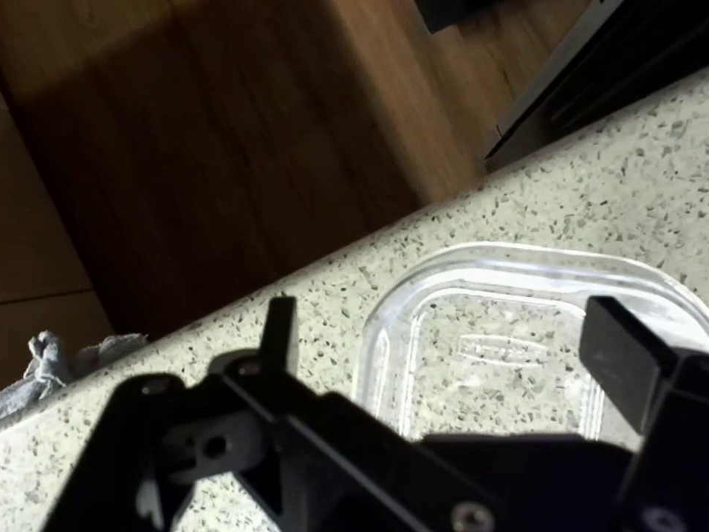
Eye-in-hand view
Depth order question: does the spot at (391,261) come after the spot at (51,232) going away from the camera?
no
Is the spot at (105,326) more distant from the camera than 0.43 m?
yes
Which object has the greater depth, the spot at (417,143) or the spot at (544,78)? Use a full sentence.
Seen from the camera, of the spot at (417,143) and the spot at (544,78) the further one is the spot at (417,143).
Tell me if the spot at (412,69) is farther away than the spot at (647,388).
yes
